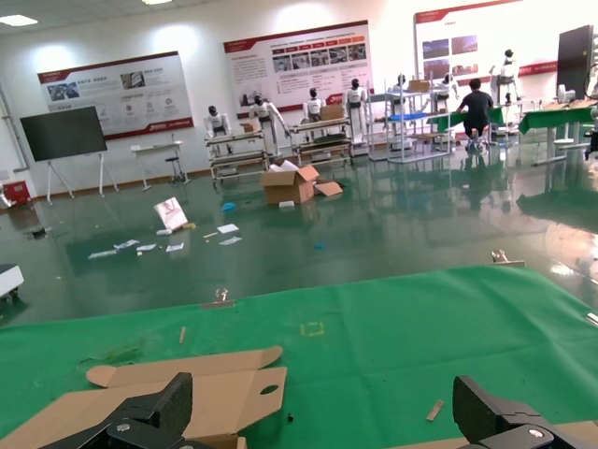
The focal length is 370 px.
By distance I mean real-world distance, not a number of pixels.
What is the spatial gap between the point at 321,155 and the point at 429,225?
404.4 cm

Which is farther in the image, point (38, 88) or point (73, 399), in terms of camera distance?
point (38, 88)

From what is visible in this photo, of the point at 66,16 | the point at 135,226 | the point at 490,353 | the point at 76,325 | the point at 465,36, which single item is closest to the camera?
the point at 490,353

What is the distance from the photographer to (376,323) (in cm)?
61.5

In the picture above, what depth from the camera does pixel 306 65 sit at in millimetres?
6319

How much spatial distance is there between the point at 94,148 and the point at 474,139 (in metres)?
6.317

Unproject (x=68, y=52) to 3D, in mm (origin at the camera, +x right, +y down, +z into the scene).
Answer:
(-3693, -2762, 5751)

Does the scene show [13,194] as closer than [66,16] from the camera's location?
No

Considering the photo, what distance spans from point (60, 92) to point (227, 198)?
10.869 feet

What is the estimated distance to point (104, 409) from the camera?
1.582ft

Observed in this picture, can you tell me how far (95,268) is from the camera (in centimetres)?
336.8

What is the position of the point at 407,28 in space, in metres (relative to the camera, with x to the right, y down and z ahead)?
(1.832, -3.399, 6.230)

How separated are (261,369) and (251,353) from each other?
56 mm

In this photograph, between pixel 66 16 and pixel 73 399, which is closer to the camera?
pixel 73 399

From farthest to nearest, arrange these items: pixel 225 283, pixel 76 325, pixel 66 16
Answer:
pixel 66 16 → pixel 225 283 → pixel 76 325

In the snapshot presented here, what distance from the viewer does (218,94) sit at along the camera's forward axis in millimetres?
6272

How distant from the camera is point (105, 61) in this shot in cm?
585.7

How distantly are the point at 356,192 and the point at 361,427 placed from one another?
4623 millimetres

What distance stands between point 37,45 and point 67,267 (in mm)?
4339

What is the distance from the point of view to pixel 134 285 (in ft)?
9.594

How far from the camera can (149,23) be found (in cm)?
580.0

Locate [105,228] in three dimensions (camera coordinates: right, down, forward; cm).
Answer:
(-251.8, 2.5, 467.8)

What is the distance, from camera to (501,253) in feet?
2.569
